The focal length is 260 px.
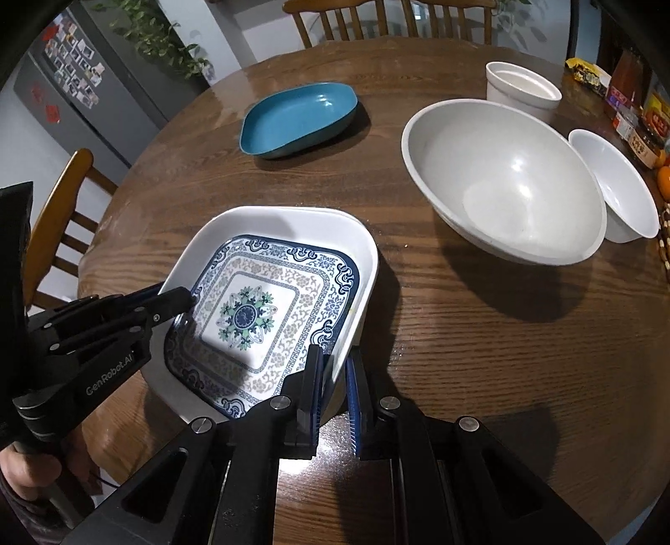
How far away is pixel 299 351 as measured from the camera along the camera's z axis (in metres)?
0.14

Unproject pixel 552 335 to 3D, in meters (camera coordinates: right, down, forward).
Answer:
(0.142, 0.032, 0.120)

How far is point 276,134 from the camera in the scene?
0.25m

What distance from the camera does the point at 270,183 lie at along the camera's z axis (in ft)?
0.73

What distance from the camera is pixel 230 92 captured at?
1.243ft

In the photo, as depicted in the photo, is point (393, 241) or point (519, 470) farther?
point (393, 241)

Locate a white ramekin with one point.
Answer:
[521,85]

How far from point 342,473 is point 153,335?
15.6cm

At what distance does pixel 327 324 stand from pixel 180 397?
0.357ft

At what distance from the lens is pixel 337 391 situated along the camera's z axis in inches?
4.82

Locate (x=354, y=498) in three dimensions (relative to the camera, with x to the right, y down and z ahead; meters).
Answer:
(0.013, 0.125, 0.115)

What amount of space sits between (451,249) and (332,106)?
21.7cm

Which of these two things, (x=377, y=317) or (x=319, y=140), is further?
(x=319, y=140)

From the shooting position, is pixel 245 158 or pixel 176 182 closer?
pixel 245 158

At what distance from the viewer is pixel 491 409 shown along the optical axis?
0.12 meters

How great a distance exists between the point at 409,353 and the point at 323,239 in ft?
0.29

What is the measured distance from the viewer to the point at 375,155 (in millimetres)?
207

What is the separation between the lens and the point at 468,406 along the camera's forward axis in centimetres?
12.2
